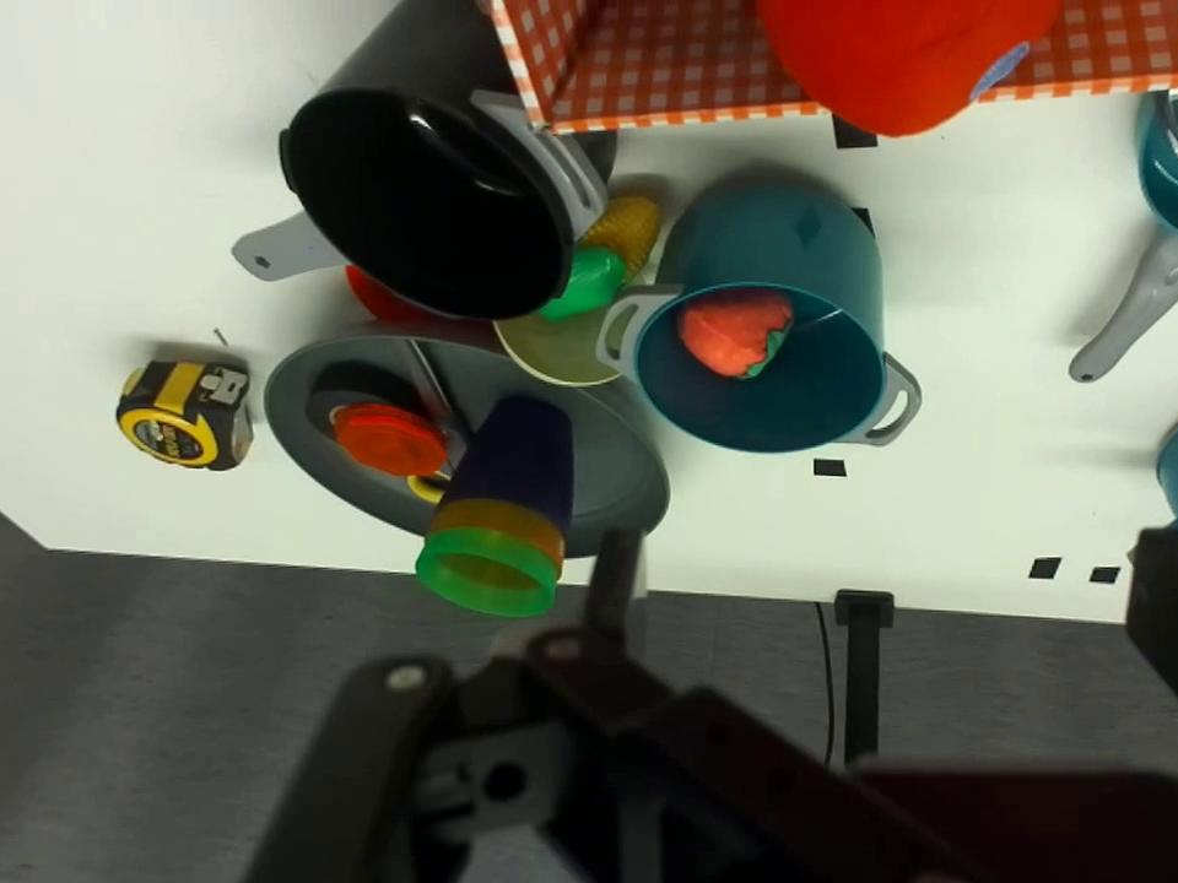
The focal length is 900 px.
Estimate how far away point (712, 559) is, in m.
0.709
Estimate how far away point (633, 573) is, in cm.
13.8
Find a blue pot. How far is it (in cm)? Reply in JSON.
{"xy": [779, 237], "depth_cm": 38.5}
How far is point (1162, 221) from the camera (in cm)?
38.2
